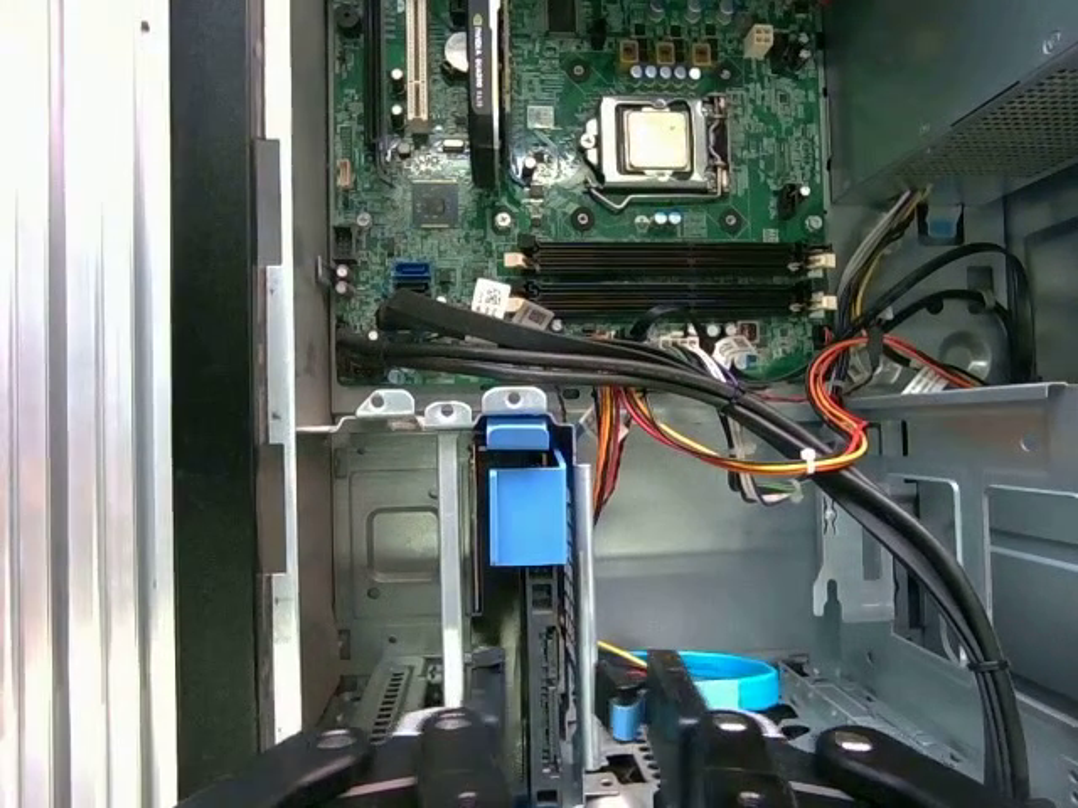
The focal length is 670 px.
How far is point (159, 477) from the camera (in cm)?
32.2
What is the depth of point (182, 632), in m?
0.154
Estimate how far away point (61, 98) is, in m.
0.324
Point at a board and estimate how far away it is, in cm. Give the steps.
Pixel: (560, 74)
Opposite edges: (330, 165), (822, 165)
Span in pixels = 822 − 330 = 492 px
Physical span ≈ 24.6 cm
Distance from the camera = focal length × physical span / span in pixels = 670 × 24.6 / 492 = 33.5 cm
